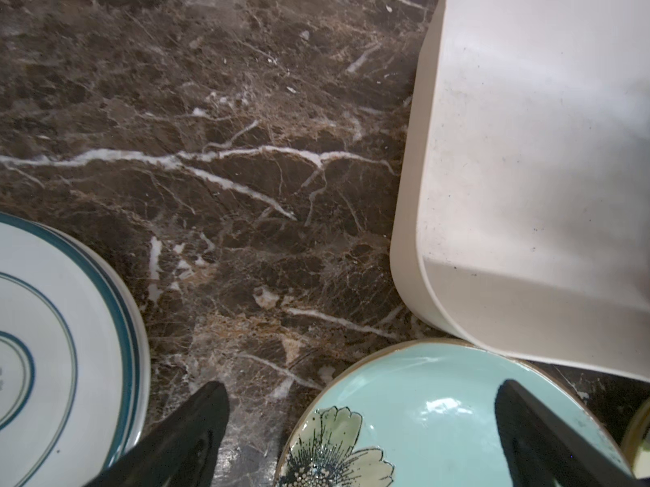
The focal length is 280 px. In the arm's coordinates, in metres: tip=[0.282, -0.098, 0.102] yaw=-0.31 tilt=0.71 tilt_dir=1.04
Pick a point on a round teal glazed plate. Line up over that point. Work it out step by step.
Round teal glazed plate: pixel (399, 425)
Where the gripper would land: (331, 355)
Error right in the picture ≈ 0.044 m
Error up in the picture ≈ -0.040 m
Picture right, in the arm's axes = (cos(yaw), sin(yaw)) = (cos(-0.31), sin(-0.31)) = (0.952, -0.305)
Picture up, in the arm's axes = (-sin(yaw), cos(yaw)) = (0.305, 0.952)
Move = error right · picture right + error up · picture up = 0.044 · (0.952, -0.305) + (-0.040) · (0.305, 0.952) = (0.030, -0.051) m
New position = tip + move = (0.282, -0.098) + (0.030, -0.051) = (0.312, -0.149) m
Length of the move = √(0.030² + (-0.051)²) = 0.059 m
Lined up already (within 0.02 m)? 0.059 ≥ 0.02, so no
